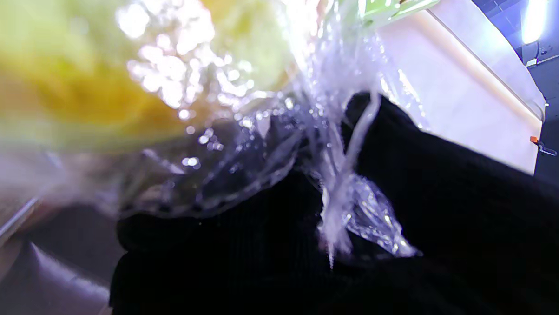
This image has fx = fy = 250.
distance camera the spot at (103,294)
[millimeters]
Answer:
394mm
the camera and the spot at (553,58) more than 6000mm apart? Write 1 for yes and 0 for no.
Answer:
0
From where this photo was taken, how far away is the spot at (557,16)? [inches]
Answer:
92.2in
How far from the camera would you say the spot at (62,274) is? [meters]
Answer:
0.386m
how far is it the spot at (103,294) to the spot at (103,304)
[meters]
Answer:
0.015m
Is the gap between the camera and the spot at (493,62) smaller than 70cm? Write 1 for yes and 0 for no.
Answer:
0
